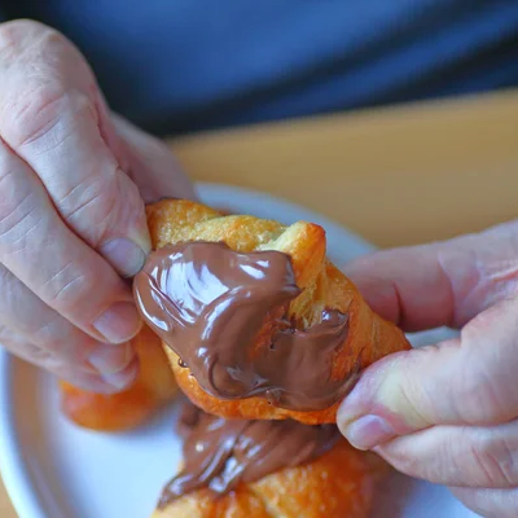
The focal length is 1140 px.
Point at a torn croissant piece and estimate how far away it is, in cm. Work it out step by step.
Pixel: (255, 314)
Endpoints: (146, 215), (354, 381)
Span in the image = √((354 - 146)² + (381 - 215)²) = 266 px
Real span ≈ 7.8 cm
Distance = focal length × real span / span in the image = 1140 × 7.8 / 266 = 33.4 cm
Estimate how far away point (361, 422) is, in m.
0.362
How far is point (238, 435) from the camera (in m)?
0.399
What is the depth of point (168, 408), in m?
0.442
